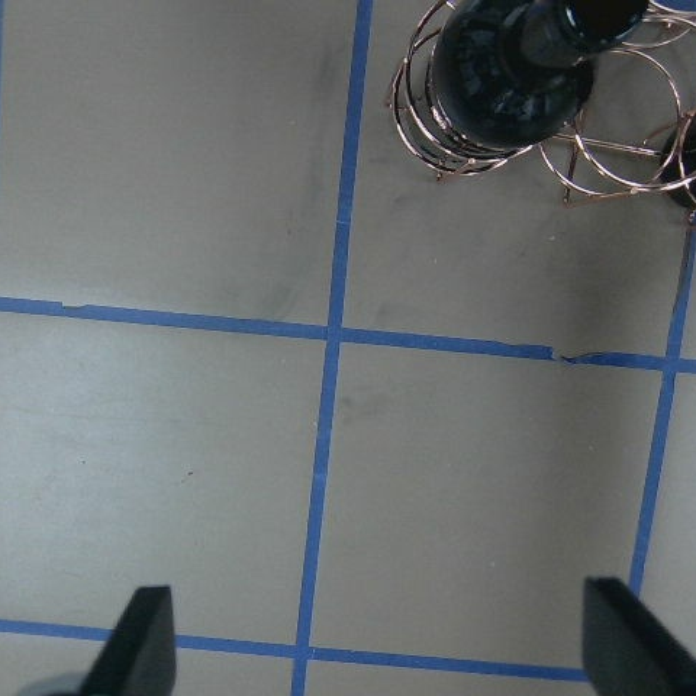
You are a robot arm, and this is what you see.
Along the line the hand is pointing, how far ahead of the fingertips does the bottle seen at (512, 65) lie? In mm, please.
120 millimeters.

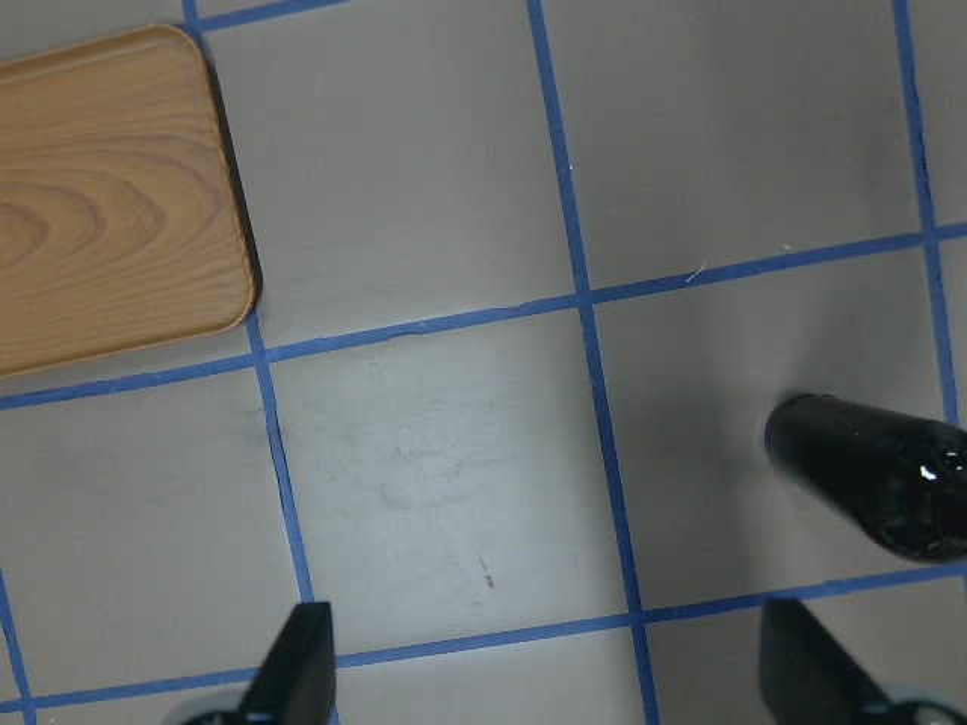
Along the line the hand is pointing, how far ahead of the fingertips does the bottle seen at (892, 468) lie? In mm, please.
181 millimeters.

